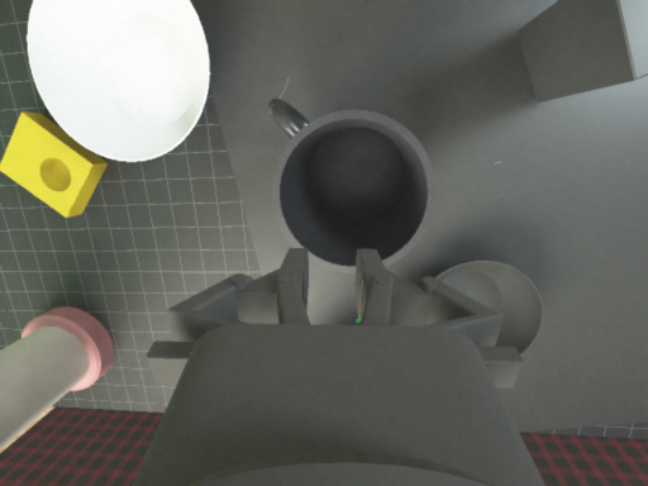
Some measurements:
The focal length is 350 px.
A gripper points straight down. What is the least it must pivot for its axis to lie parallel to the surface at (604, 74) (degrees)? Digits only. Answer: 0
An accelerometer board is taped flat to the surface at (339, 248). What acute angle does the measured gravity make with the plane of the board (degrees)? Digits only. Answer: 0
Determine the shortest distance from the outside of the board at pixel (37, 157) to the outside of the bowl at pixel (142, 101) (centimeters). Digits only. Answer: 3
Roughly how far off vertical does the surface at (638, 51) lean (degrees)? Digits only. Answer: 89
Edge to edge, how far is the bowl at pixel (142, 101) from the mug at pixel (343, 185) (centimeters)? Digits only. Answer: 5
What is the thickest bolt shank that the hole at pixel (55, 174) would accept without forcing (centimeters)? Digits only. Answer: 3
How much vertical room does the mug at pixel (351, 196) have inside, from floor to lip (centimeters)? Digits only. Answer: 10
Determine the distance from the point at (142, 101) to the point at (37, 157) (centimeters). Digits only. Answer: 11
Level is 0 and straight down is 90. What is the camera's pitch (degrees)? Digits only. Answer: 73
